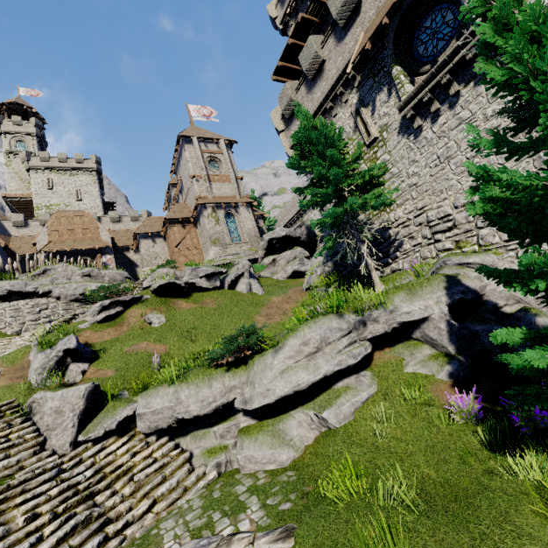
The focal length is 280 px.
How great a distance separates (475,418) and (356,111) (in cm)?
1535

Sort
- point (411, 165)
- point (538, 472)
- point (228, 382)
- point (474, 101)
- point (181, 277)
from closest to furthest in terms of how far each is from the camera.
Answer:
point (538, 472)
point (228, 382)
point (474, 101)
point (411, 165)
point (181, 277)

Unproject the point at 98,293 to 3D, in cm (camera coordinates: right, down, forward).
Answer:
(-1037, 115, 1659)

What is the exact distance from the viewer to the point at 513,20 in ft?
11.8

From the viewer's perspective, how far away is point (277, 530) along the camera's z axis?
177 inches

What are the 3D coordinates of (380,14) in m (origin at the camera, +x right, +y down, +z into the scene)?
(4.85, -11.85, 12.69)

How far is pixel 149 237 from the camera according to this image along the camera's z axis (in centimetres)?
3289

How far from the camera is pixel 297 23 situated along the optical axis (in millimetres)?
22979

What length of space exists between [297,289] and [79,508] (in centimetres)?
1709

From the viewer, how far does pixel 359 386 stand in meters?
7.07

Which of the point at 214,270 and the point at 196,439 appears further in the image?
the point at 214,270

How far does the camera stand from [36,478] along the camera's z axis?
7112mm

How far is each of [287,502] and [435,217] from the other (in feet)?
38.8

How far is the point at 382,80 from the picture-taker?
13879mm

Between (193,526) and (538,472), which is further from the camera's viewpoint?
(193,526)

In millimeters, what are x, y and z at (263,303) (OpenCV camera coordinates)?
(-662, 1915, 18406)

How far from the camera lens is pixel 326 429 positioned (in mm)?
6819

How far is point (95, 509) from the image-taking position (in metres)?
6.28

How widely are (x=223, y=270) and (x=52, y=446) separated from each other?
1306 centimetres

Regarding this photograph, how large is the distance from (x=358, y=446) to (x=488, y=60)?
6945 millimetres

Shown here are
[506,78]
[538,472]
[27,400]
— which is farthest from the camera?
[27,400]

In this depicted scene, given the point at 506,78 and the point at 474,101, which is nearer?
the point at 506,78

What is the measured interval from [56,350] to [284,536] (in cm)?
1131
